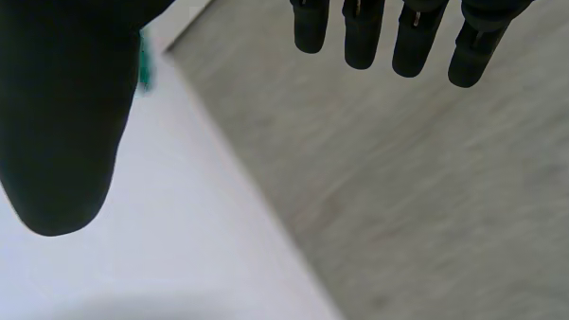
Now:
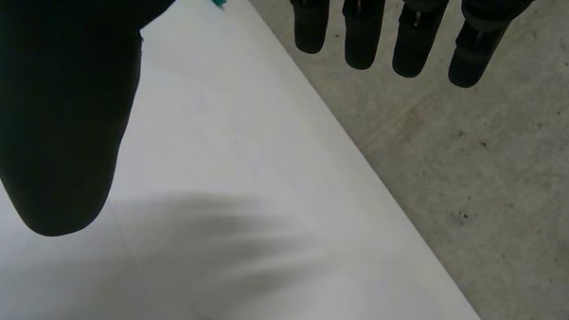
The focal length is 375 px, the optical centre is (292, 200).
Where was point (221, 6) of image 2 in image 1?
[149, 90]
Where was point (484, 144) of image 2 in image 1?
[397, 230]
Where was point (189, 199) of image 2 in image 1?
[44, 319]
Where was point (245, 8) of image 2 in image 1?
[179, 90]
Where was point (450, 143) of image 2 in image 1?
[367, 228]
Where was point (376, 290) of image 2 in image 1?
out of view
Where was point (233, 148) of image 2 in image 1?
[121, 249]
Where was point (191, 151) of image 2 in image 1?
[63, 260]
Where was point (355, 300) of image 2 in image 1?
out of view
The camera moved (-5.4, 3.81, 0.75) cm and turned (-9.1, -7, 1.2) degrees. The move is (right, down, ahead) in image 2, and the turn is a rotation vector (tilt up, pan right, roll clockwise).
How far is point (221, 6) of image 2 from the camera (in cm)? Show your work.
Match in image 1: (149, 90)
Lens distortion: small
Without the rotation = (149, 90) rotated by (9.1, 7, -1.2) degrees = (190, 30)
Shift in x = 190 - 221 = -31 px
Pixels from centre = 190 - 292 = -102 px
Depth = (focal length * move right - pixels from centre * move ahead) / shift = (375 * (-5.4) - (-102) * 0.75) / (-31) = (-2025 - (-76.5)) / (-31) = -1948.5 / (-31) = 62.9 cm
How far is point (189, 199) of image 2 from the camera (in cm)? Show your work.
Match in image 1: (44, 319)
Lens distortion: small
Without the rotation = (44, 319) rotated by (9.1, 7, -1.2) degrees = (114, 255)
Shift in x = 114 - 189 = -75 px
Pixels from centre = 114 - 292 = -178 px
Depth = (focal length * move right - pixels from centre * move ahead) / shift = (375 * (-5.4) - (-178) * 0.75) / (-75) = (-2025 - (-133.5)) / (-75) = -1891.5 / (-75) = 25.2 cm
